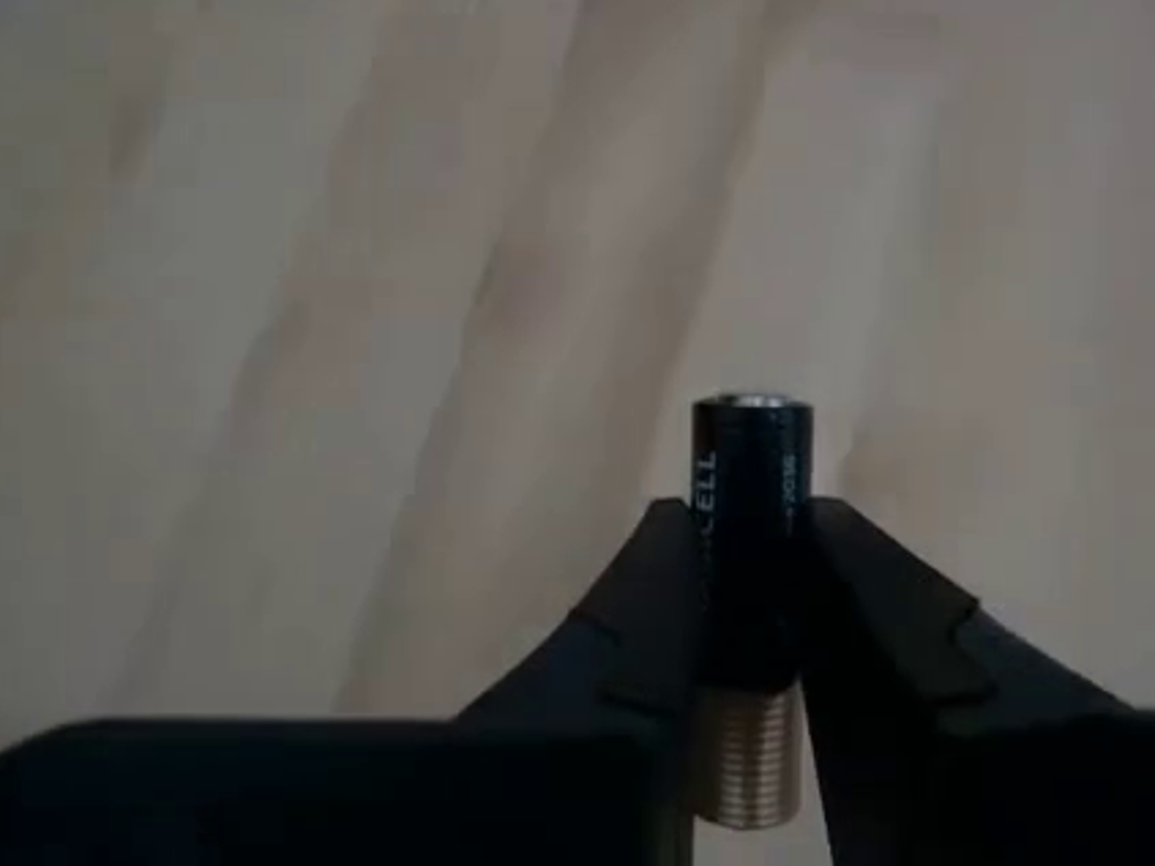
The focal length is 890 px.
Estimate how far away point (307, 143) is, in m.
0.207
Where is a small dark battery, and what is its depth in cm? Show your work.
Pixel: (752, 427)
Edge pixels: (744, 689), (754, 394)
Span in the image = √((754 − 744)² + (689 − 394)²) = 295 px
Real span ≈ 3.1 cm
Depth = focal length × real span ÷ span in the image = 890 × 3.1 ÷ 295 = 9.4 cm
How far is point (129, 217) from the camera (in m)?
0.202
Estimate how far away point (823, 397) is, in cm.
19.7
